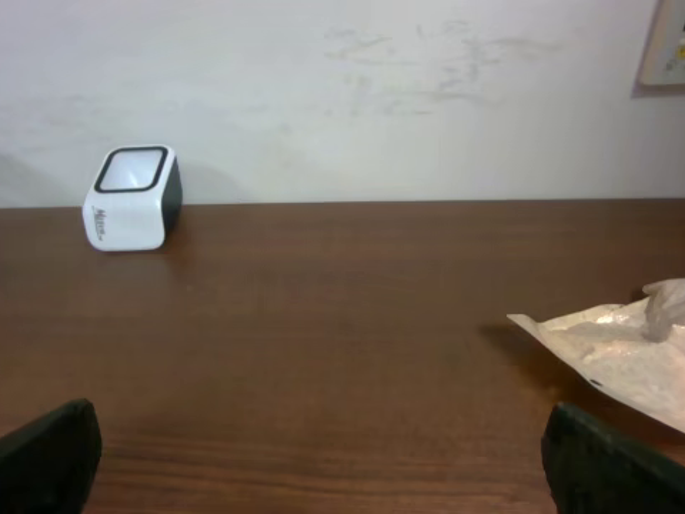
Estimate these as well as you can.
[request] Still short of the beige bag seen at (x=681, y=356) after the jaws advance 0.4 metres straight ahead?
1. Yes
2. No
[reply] 2
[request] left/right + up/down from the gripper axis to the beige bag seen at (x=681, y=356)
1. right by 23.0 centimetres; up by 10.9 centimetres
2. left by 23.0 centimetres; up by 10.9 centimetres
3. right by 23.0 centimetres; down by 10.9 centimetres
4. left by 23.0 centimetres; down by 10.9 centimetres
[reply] 3
